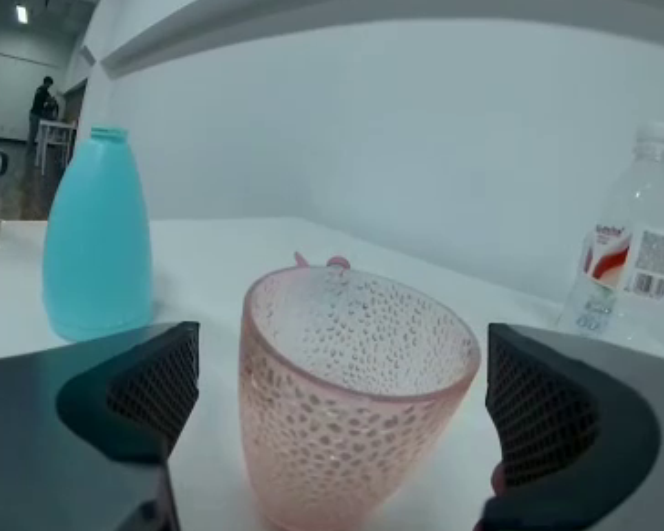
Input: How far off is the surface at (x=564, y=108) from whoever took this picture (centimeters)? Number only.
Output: 38.2
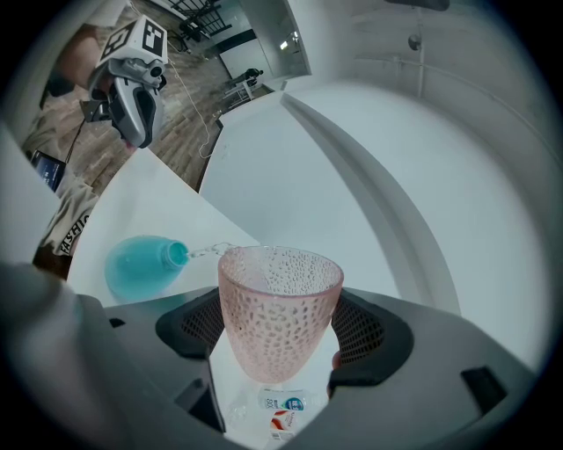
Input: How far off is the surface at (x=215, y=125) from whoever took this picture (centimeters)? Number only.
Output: 217.4
